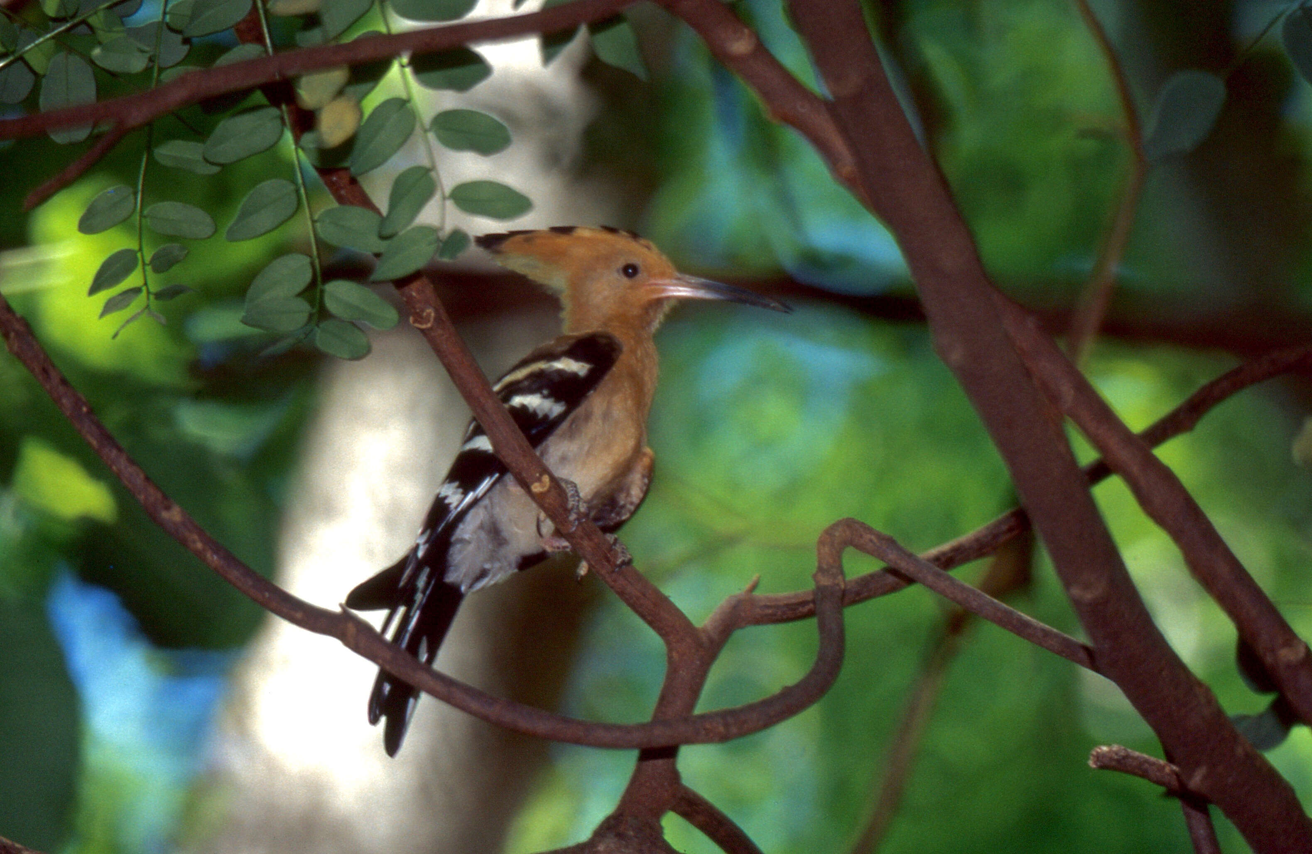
| the bird z-depth | 22 inches. |
